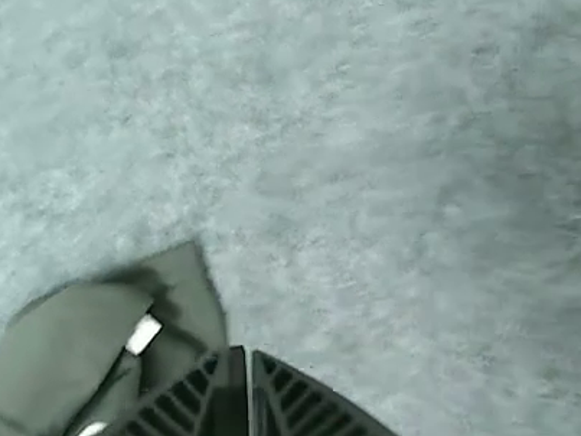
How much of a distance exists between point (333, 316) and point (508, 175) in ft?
0.328

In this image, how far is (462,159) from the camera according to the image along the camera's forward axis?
0.297 meters

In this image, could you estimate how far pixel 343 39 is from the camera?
31.6cm

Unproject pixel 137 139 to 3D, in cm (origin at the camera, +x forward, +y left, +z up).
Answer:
(32.7, 7.6, 3.9)

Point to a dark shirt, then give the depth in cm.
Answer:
(64, 368), 27.2 cm

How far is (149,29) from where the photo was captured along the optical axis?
335 mm

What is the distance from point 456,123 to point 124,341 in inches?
6.96

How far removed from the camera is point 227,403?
0.118 meters

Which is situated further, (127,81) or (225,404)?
(127,81)

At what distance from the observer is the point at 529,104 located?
29.6 cm

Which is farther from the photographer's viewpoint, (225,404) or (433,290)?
(433,290)

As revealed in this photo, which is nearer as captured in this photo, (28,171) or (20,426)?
(20,426)

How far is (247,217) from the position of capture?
310mm

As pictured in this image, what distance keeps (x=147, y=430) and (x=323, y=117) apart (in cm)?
22.9

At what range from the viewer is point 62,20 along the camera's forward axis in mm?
345

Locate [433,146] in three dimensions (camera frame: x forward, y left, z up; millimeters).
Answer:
(300, -65, 32)

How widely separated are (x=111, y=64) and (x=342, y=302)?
0.553 feet

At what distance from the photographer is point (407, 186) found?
299 mm
